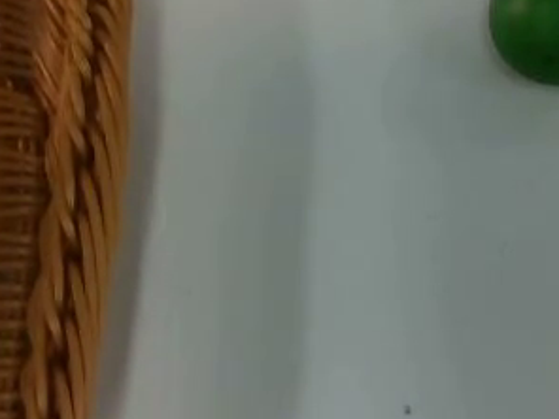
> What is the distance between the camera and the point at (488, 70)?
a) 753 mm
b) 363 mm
b
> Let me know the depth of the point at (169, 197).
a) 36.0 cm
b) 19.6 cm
a
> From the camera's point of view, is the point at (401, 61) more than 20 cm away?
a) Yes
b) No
a
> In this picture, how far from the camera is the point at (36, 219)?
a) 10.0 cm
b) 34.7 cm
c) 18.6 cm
b
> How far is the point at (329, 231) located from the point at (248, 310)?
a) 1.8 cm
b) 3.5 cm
b
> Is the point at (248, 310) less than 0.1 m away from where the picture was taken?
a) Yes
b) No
b
